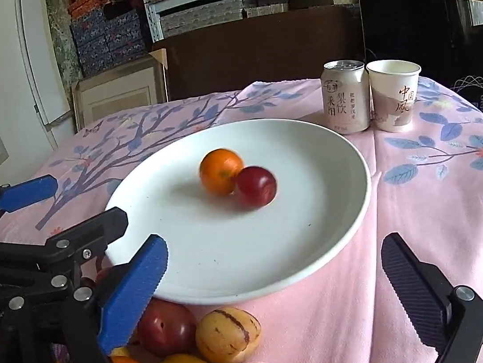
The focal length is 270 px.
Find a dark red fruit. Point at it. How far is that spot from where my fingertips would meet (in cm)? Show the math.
Where the fingertips would meet: pixel (277, 235), depth ≈ 12.9 cm
Dark red fruit: pixel (255, 181), depth ≈ 24.0 cm
Forward = object depth − fingertip depth = 24.0 − 12.9 = 11.1 cm
Right of the fingertips ≈ -1.9 cm
Down from the fingertips ≈ -1.8 cm
Straight-line distance = √(forward² + right² + down²) = √(11.1² + (-1.9)² + (-1.8)²) = 11.4 cm
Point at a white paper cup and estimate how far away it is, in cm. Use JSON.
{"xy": [393, 78], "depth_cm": 29.4}
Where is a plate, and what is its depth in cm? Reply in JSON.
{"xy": [230, 253], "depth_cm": 21.0}
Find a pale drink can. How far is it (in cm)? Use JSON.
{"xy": [343, 81], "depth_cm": 31.9}
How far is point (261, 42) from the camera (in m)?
1.056
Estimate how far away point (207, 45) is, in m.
1.092
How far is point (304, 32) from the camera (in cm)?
101.3
